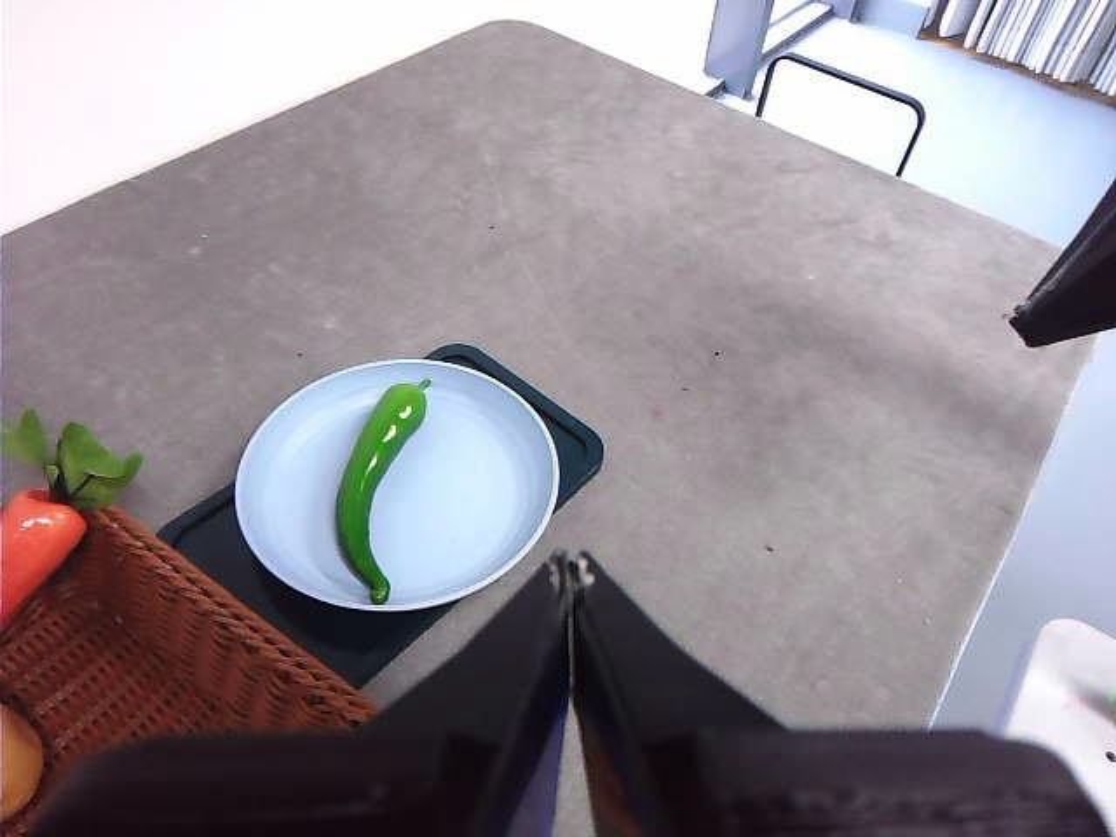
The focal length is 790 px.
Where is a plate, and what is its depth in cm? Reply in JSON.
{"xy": [462, 504], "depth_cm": 52.7}
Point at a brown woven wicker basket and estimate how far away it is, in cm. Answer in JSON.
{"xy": [129, 649], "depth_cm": 43.5}
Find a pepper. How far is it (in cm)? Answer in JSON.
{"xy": [396, 417], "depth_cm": 55.0}
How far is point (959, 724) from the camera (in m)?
0.47
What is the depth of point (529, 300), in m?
0.68
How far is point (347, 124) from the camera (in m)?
0.83
